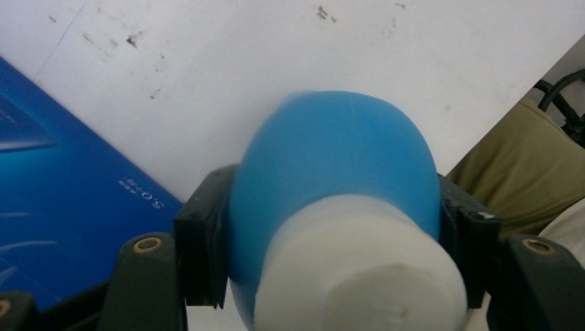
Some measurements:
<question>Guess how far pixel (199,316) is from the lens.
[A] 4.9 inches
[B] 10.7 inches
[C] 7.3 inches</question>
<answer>[B] 10.7 inches</answer>
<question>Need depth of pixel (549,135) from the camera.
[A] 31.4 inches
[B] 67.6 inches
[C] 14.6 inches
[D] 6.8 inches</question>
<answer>[C] 14.6 inches</answer>
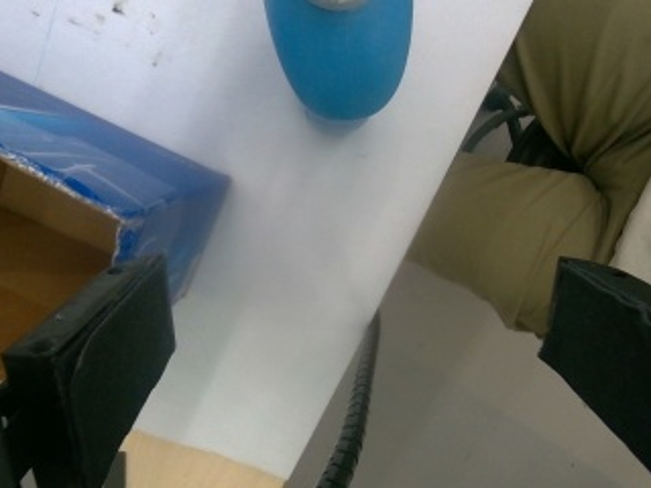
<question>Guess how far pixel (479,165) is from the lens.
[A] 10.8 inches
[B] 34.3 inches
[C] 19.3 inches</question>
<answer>[C] 19.3 inches</answer>
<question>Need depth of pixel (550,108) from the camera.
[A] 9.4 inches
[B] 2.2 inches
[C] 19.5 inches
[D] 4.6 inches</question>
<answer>[C] 19.5 inches</answer>
